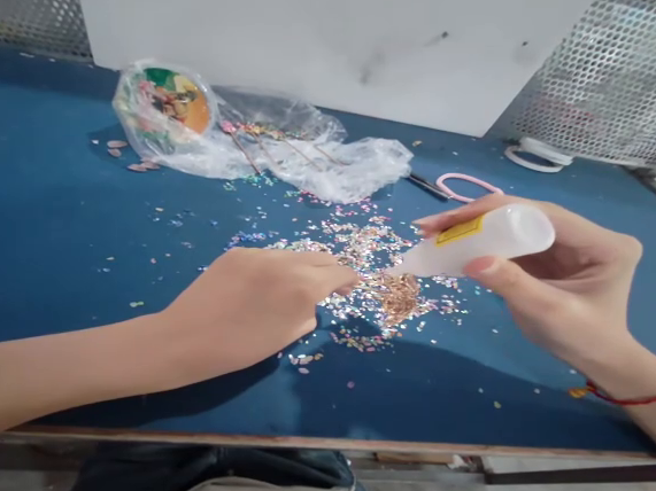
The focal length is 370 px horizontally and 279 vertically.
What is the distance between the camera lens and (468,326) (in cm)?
28.7

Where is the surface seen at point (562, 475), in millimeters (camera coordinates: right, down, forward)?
(702, 917, 1088)

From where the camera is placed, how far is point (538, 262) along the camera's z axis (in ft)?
0.677

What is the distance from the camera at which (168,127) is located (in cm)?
35.5

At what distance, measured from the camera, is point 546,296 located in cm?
17.4

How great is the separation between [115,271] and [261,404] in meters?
0.156

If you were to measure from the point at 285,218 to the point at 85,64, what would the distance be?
0.479 meters

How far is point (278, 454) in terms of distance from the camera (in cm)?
38.6

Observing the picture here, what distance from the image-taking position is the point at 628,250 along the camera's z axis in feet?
0.591

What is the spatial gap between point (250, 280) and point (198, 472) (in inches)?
13.33

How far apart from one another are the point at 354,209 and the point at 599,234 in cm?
23.1

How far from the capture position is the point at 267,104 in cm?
52.1

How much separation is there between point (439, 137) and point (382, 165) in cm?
27.6

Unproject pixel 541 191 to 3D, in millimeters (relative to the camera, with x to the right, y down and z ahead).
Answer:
(297, -99, 553)

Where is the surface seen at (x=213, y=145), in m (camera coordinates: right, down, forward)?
(-0.126, -0.142, 0.400)

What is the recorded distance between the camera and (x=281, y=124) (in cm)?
50.5

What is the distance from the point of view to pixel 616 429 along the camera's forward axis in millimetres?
250

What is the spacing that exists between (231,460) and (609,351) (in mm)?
389
